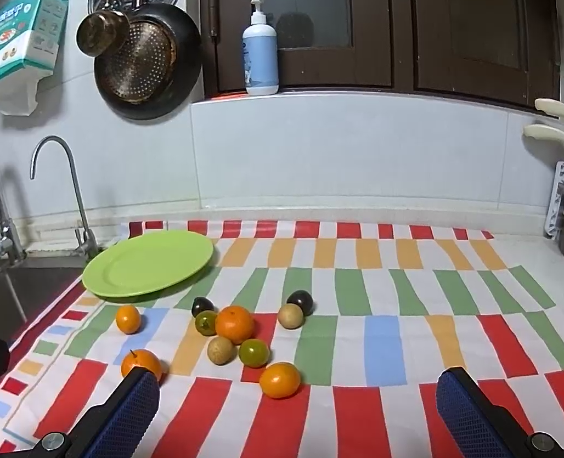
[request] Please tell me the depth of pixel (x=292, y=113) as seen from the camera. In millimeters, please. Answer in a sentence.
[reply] The camera sees pixel (x=292, y=113) at a depth of 565 mm.
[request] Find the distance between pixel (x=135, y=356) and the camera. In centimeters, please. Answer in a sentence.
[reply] The camera sees pixel (x=135, y=356) at a depth of 27.6 cm.
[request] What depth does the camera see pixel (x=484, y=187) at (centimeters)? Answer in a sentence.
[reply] Relative to the camera, pixel (x=484, y=187) sits at a depth of 56.8 cm.
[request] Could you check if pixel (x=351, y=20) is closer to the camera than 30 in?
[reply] yes
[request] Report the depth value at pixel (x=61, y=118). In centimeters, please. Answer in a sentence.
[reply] Pixel (x=61, y=118) appears at a camera distance of 60.1 cm.
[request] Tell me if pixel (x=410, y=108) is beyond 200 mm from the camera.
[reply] yes
